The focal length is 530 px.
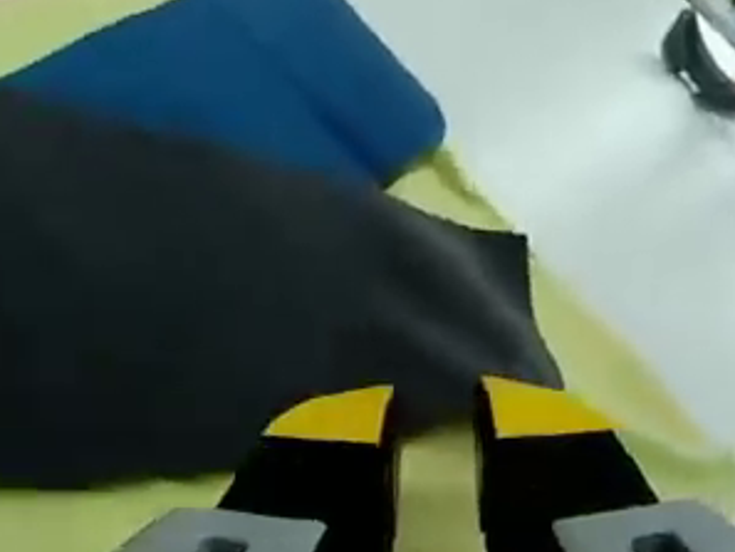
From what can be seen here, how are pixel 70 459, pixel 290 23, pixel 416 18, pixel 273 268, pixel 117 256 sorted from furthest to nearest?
1. pixel 416 18
2. pixel 290 23
3. pixel 273 268
4. pixel 117 256
5. pixel 70 459

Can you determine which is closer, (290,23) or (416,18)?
(290,23)

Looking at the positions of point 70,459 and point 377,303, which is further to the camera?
point 377,303

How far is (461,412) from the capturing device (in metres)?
0.17

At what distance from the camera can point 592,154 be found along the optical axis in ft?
1.04

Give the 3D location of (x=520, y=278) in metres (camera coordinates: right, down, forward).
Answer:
(0.062, 0.002, 0.210)

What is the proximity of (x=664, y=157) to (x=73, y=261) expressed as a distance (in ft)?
1.38

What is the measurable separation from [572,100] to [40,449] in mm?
378

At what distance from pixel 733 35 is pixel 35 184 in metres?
3.32

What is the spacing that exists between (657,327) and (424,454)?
160 mm

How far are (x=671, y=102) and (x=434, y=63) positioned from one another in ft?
1.19

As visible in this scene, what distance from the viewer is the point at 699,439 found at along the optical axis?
0.21 m

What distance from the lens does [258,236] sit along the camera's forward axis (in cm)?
16.4

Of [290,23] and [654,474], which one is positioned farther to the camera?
[290,23]

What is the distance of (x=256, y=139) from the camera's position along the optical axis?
18.8cm

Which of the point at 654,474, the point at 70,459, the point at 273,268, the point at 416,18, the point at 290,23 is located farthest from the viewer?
the point at 416,18

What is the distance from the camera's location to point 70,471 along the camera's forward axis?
11.0 cm

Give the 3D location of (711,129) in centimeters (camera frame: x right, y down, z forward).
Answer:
(40.8, -15.7, 50.9)

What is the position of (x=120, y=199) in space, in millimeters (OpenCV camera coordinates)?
(-75, -19, 146)

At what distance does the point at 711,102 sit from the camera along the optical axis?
564 millimetres

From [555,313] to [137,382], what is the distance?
0.550 ft

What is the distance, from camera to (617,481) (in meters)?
0.07

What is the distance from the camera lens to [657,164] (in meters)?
0.36
